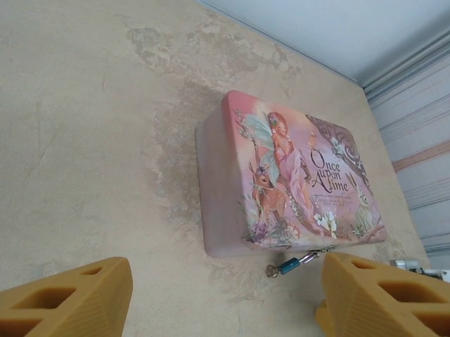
Operator: How far to the side of the end effector does the tin at [296, 176] lie?
(A) 8.4 centimetres left
(B) 8.4 centimetres right
Robot: (B) 8.4 centimetres right
Operator: Work out how far the gripper fingertips are from the padlock at [290, 265].
(A) 45.2 centimetres
(B) 27.3 centimetres
Robot: (B) 27.3 centimetres
Operator: how far till the fingertips are even with the tin at [296, 176]
(A) 12.7 centimetres
(B) 21.3 centimetres
(C) 35.8 centimetres
(D) 7.6 centimetres
Robot: (B) 21.3 centimetres
